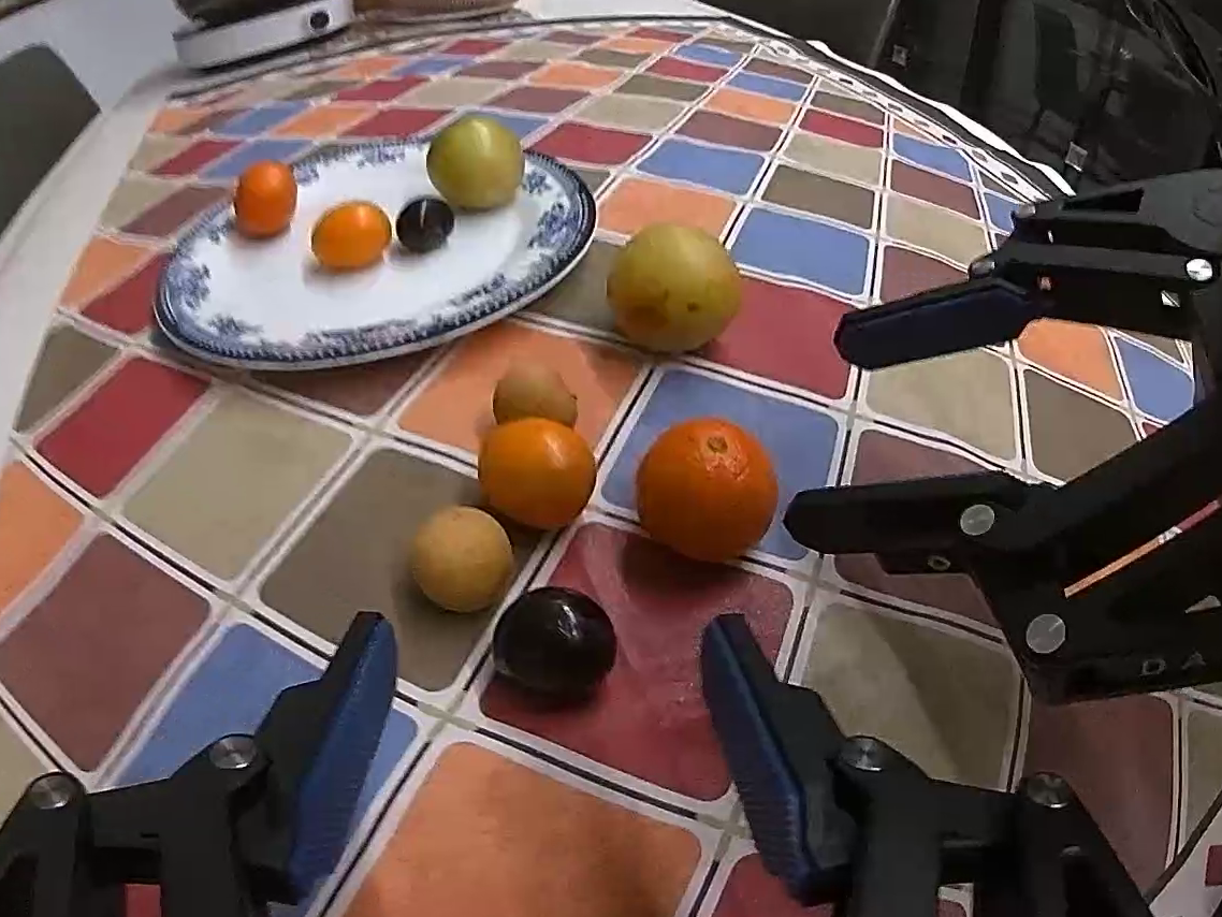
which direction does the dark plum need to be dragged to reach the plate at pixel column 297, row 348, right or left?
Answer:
Left.
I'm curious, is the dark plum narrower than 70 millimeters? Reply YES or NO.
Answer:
YES.
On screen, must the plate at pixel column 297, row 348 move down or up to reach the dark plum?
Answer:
Down.
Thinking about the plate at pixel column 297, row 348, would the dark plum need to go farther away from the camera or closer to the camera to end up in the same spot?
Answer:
Farther.
